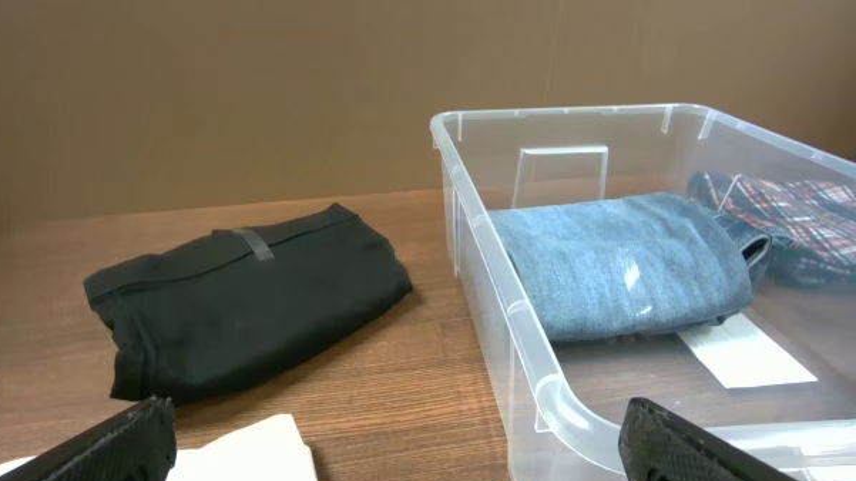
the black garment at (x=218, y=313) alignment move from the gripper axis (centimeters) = left: 13.6, then down: 11.7
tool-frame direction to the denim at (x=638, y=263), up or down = down
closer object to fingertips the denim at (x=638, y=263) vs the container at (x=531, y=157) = denim
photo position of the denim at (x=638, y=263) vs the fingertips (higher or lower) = higher
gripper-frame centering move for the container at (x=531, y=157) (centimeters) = right: 13.0, then down: 4.2
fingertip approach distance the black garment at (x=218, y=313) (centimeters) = 21.9
